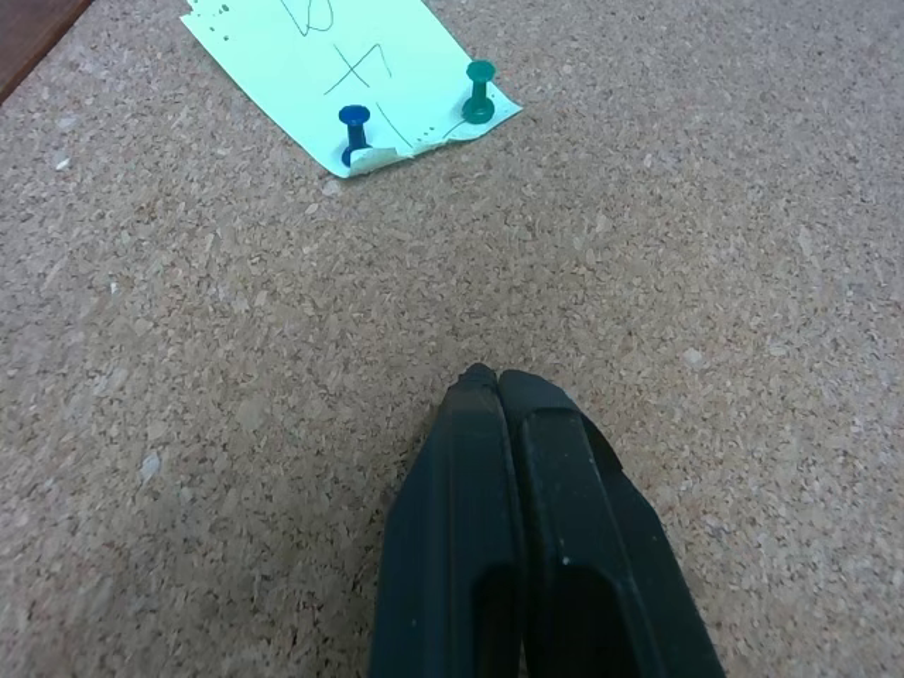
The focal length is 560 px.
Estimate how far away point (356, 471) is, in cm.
9.7
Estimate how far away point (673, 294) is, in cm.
12.0
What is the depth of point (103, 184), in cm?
11.9
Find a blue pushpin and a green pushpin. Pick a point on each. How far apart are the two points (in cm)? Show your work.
Blue pushpin: at (353, 116), depth ≈ 11.8 cm
Green pushpin: at (478, 109), depth ≈ 13.6 cm
Gap in the image plane ≈ 2.9 cm
Depth gap = 13.6 - 11.8 = 1.8 cm
Straight-line distance = sqrt(gap in the image plane^2 + depth gap^2) = sqrt(2.9^2 + 1.8^2) = 3.4 cm
